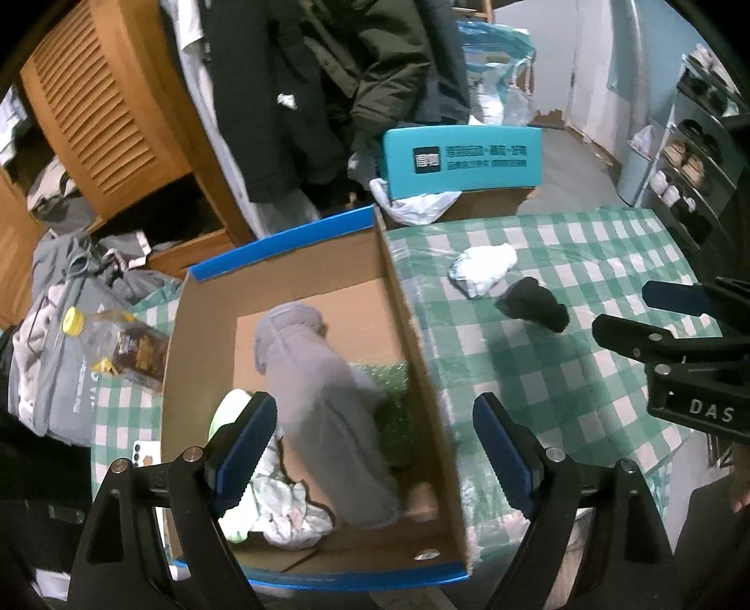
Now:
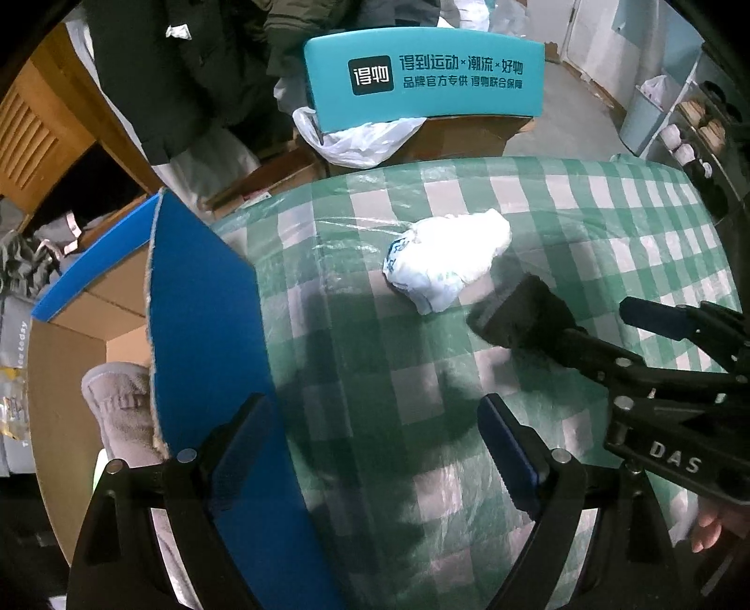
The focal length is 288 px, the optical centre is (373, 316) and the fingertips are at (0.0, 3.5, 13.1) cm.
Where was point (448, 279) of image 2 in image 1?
[484, 276]
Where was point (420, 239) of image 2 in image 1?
[470, 256]
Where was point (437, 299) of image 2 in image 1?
[480, 287]
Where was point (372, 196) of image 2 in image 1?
[438, 238]
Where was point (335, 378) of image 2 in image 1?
[428, 327]
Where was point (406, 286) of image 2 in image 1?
[463, 280]
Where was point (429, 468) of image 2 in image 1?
[483, 382]
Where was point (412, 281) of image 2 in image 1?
[466, 278]
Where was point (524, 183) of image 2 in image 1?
[524, 231]
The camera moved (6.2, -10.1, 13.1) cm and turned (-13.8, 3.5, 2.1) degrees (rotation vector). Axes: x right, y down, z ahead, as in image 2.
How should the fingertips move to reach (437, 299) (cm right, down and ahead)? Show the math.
In image 1: (480, 287)
Lens distortion: small
Corrected for the turn = (480, 287) rotated by (13.8, -3.5, -2.1) degrees = (463, 211)
Disparity in y = 211 - 299 = -88 px
Pixels from centre = 211 - 316 = -105 px
Depth = (focal length · move down - pixels from centre · move ahead) / disparity = (288 · (-10.1) - (-105) · 13.1) / (-88) = (-2908.8 - (-1375.5)) / (-88) = -1533.3 / (-88) = 17.4 cm
Right of the camera = (x - centre x) · depth / focal length = (437 - 373) · 17.4 / 288 = 3.9 cm
Down from the camera = (y - centre y) · depth / focal length = (299 - 316) · 17.4 / 288 = -1.0 cm
Offset = (right, down, depth) - fingertips = (3.9, -1.0, 17.4) - (0.0, 3.5, 13.1) = (3.9, -4.5, 4.3) cm
Between the fingers? no
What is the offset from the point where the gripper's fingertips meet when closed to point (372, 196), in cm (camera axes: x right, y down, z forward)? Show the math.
In image 1: (438, 238)
Lens distortion: too large to triangulate
Depth by eye ≈ 20.9 cm
Right of the camera ≈ 0.0 cm
Down from the camera ≈ -9.3 cm
Offset = (right, down, depth) - fingertips = (0.0, -9.3, 20.9) - (0.0, 3.5, 13.1) = (0.0, -12.8, 7.8) cm
Between the fingers? no
